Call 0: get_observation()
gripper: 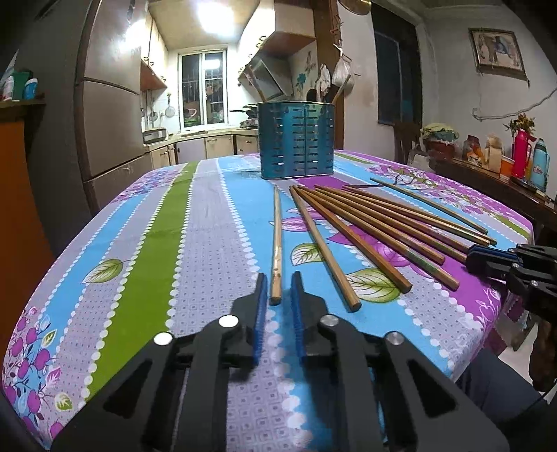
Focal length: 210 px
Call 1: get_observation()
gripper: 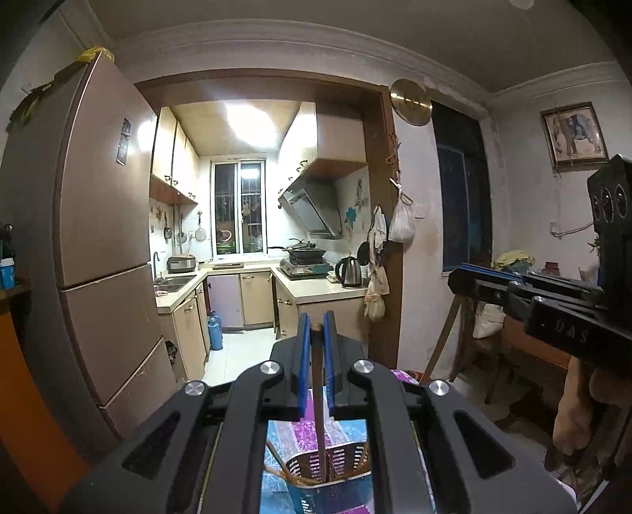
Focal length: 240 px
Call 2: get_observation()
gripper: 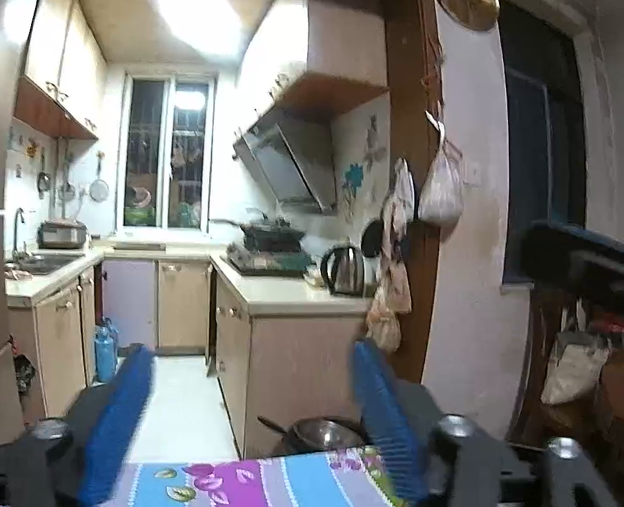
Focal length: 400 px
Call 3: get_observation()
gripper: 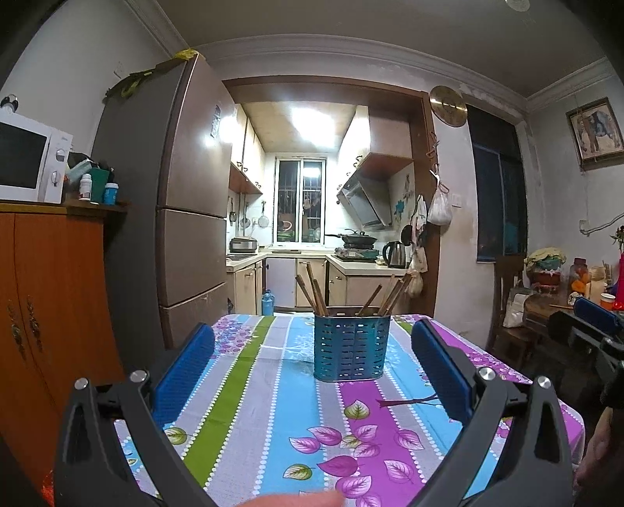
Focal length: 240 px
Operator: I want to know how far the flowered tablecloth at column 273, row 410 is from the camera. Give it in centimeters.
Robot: approx. 33.4 centimeters
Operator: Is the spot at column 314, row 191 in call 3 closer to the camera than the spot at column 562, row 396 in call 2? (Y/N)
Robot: N
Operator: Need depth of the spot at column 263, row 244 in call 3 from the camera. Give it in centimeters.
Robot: approx. 349.8 centimeters
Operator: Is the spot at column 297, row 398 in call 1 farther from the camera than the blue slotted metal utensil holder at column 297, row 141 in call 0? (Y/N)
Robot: N
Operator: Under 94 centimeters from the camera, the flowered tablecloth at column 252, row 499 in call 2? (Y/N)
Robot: Y
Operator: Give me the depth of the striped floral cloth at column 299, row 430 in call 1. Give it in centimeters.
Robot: approx. 48.0 centimeters
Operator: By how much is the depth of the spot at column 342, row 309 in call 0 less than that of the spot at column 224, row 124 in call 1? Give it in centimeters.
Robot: 192.6 centimeters
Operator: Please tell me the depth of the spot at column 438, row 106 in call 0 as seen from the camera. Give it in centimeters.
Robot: approx. 153.5 centimeters
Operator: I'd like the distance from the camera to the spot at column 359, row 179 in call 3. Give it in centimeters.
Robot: approx. 222.4 centimeters
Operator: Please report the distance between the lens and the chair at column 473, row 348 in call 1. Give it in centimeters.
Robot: approx. 142.1 centimeters
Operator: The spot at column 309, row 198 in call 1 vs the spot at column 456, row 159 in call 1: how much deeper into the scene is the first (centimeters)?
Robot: approx. 50.5 centimeters
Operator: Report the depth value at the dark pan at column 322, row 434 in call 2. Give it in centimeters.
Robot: approx. 145.5 centimeters
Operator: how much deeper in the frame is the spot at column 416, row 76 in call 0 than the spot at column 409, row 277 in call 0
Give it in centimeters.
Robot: approx. 131.5 centimeters
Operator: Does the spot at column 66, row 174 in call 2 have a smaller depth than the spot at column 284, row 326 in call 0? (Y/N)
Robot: N
